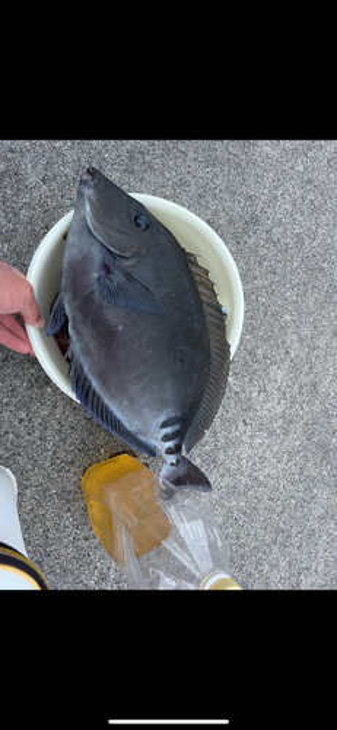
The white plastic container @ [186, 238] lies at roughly 69.0 centimetres from the camera.
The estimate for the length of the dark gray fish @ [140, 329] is 32.7 centimetres.
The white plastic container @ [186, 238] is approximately 21.4 centimetres in width.
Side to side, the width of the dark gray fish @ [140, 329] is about 15.7 centimetres.
